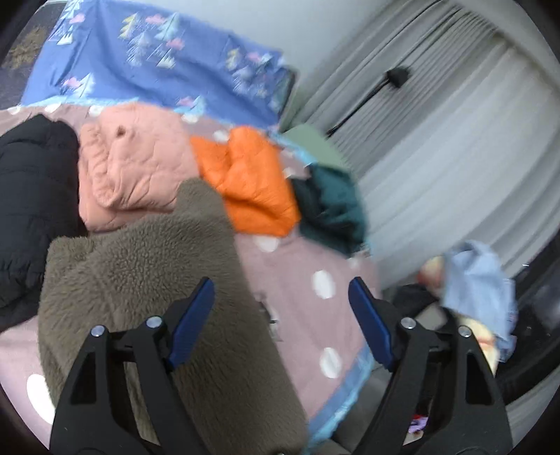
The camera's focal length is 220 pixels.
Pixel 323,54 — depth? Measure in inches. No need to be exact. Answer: I'd estimate 52 inches.
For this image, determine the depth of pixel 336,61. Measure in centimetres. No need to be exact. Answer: Roughly 129 centimetres.
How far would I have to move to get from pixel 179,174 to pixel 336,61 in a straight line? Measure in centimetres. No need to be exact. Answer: The distance is about 166 centimetres.
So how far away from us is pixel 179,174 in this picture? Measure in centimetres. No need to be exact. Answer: Estimated at 31 centimetres.
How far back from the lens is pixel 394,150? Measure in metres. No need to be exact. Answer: I'd say 1.15 metres.
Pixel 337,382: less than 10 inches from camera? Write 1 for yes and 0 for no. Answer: 0
